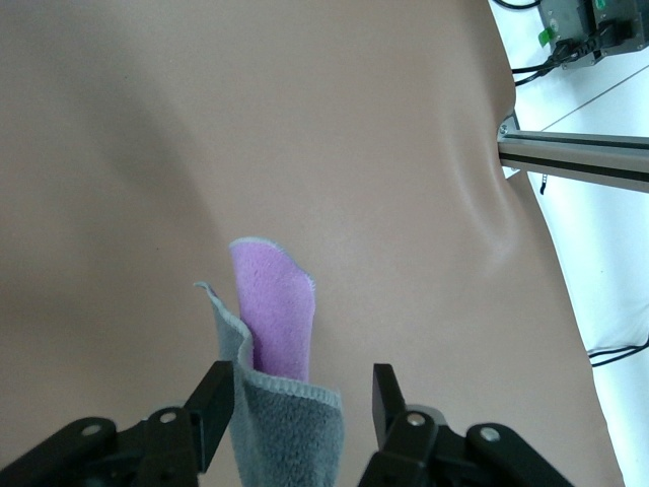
1. Is the spot at pixel (541, 342) or the spot at pixel (343, 181) the nearer one?
The spot at pixel (343, 181).
2. Determine whether the spot at pixel (23, 43) is positioned farther from the camera than the spot at pixel (177, 366). Answer yes or no.
No.
3. what is distance of the spot at pixel (631, 74) to the camera
23.0 inches.
4. how far is the spot at pixel (541, 342) from the spot at pixel (631, 74) in real life
17.7 inches.
5. How far back from the lens is the spot at pixel (494, 61)?
20.3 inches.
6. Estimate depth: the spot at pixel (439, 99).
20.2 inches.
7. Determine the distance from the spot at pixel (177, 366) to the spot at pixel (343, 181).
13.1 inches.
